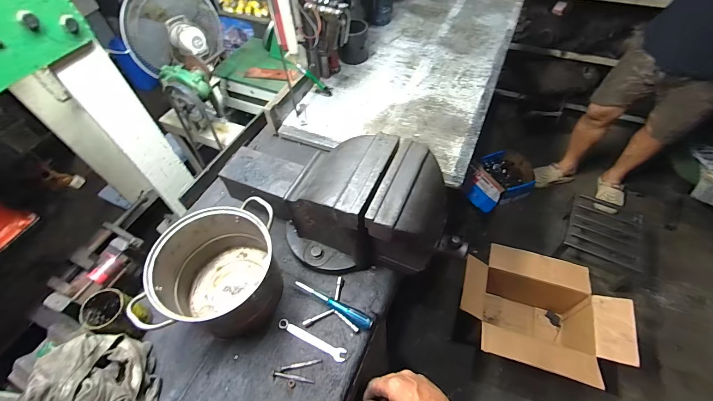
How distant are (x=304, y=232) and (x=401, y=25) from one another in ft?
3.552

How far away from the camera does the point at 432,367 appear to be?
1402 mm

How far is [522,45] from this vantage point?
211.3 centimetres

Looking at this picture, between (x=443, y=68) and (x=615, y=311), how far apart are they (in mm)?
1125

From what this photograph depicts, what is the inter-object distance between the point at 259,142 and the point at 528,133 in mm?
1982

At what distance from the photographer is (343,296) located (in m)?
0.722

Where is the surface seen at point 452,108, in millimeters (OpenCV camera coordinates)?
(313, -298, 1046)

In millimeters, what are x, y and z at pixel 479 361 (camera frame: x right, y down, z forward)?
(519, 683, 1363)

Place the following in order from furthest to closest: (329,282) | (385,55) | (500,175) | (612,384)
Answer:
1. (500,175)
2. (612,384)
3. (385,55)
4. (329,282)

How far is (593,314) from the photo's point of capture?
4.091 feet

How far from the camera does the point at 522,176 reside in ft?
6.425

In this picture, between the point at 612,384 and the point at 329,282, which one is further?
the point at 612,384

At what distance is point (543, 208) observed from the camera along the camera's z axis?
1.901 m

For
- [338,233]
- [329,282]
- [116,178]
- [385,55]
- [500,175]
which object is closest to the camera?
[338,233]

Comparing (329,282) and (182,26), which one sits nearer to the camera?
(329,282)

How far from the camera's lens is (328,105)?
108.1cm

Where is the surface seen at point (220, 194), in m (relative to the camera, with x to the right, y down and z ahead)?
(-0.385, -0.016, 0.915)

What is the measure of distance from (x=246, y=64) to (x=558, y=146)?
2.016 meters

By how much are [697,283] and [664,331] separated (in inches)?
20.70

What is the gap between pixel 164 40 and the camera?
1.427 meters

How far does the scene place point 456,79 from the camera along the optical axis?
1.146 meters

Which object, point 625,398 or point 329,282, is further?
point 625,398

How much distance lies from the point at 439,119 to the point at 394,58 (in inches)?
14.74
